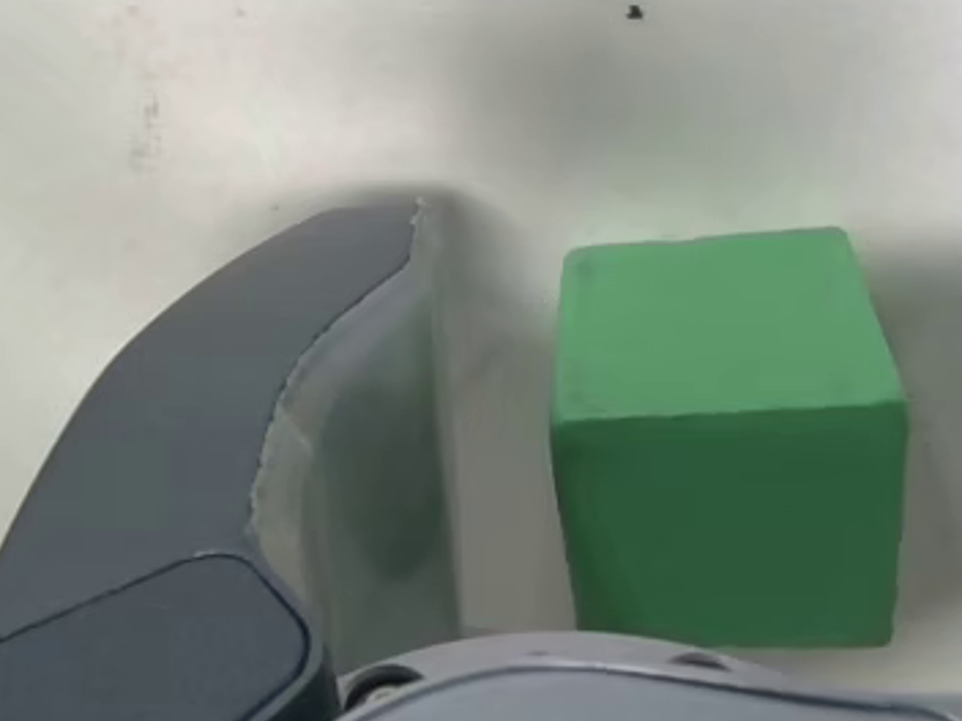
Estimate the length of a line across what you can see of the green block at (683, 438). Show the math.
Real span ≈ 3.7 cm
Opposite edges: (553, 438), (905, 438)
Span in the image = 905 - 553 = 352 px
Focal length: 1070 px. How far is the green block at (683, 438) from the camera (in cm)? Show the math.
Distance = focal length × real span / span in the image = 1070 × 3.7 / 352 = 11.2 cm
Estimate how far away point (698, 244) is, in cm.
14.2
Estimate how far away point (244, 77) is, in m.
0.150
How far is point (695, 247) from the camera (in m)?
0.142
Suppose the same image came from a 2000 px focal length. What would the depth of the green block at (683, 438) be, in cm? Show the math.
Distance = focal length × real span / span in the image = 2000 × 3.7 / 352 = 21.0 cm
